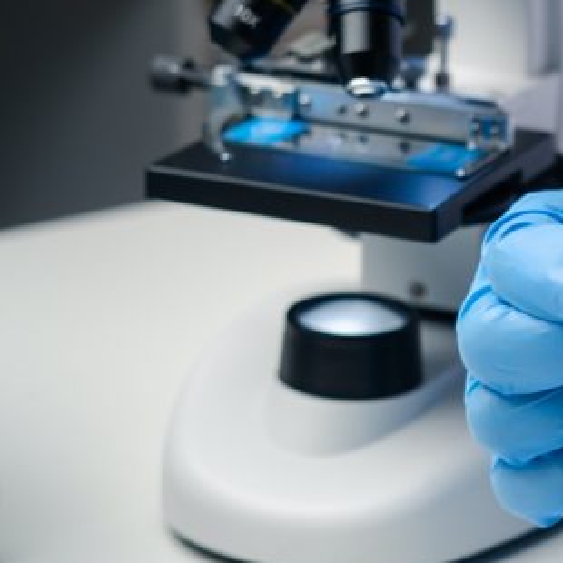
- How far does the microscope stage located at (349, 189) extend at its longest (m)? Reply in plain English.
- About 0.12 meters.
